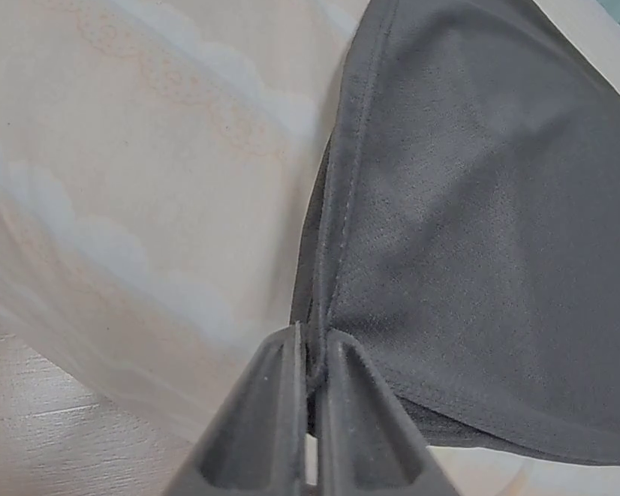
(1) Is the surface at (236, 260) more remote from the camera than the surface at (564, 85)?
Solution: no
(2) Please compare the surface at (289, 380) and the surface at (377, 319) and say which is nearer to the camera.
Solution: surface at (289, 380)
(3) Does the surface at (59, 112) or the surface at (413, 356) sit farther from the camera?
Solution: surface at (413, 356)
(4) Can you tell if the surface at (243, 123) is more than 9 cm away from the camera?
Solution: yes
(5) In the actual world, the surface at (564, 85) is how far from the surface at (236, 260) (cm)?
Solution: 32.6
(6) dist the surface at (377, 319) to the surface at (413, 356) (cm)?
Solution: 1.9
